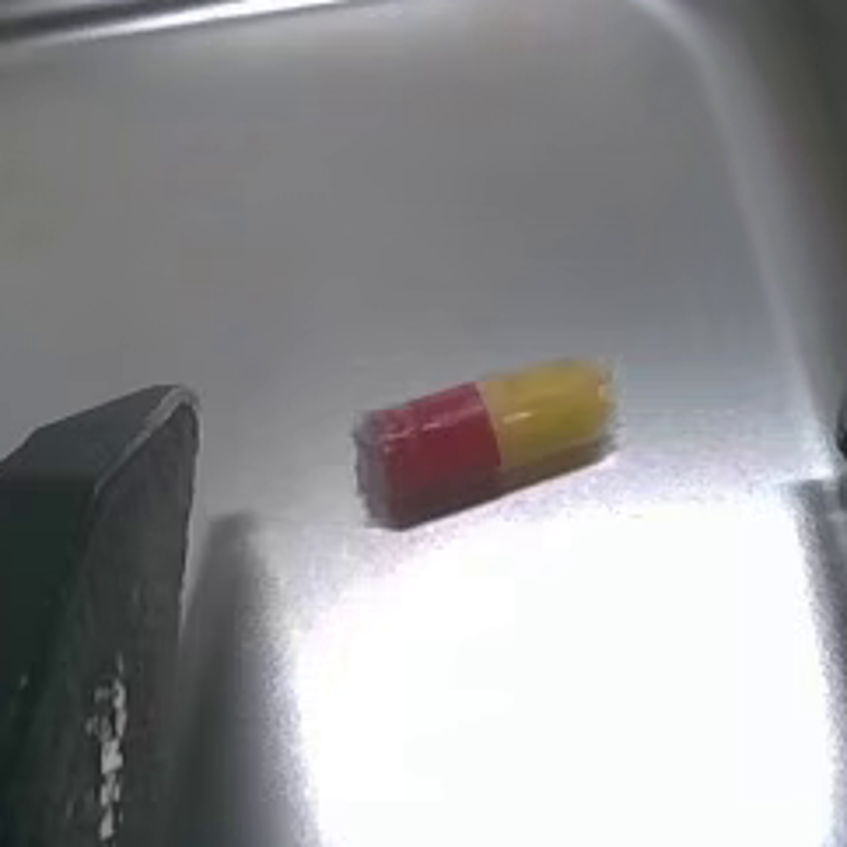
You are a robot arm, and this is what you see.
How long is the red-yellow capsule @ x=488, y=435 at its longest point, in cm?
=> 2.3
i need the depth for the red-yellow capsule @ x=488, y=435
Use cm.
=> 11.4
